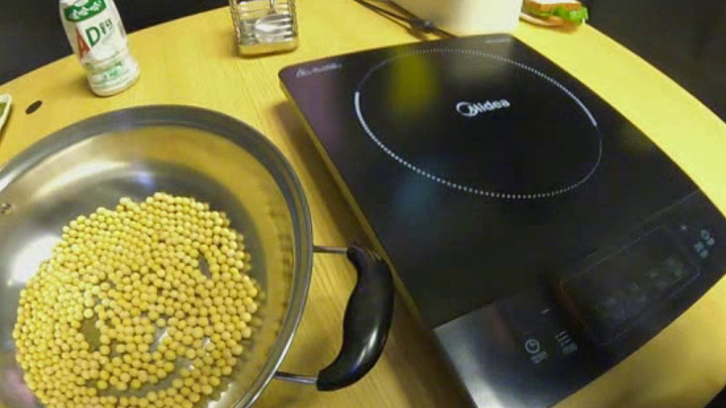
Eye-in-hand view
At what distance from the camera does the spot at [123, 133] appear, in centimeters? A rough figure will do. 28 cm, roughly.
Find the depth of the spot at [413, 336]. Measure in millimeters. I'd say 233 mm.
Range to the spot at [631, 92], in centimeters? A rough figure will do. Looks like 43 cm.
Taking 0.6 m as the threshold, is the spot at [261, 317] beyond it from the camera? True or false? False.
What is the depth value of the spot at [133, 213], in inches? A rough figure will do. It's 11 in away.
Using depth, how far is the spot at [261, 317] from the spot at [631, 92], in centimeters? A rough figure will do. Just about 50 cm.
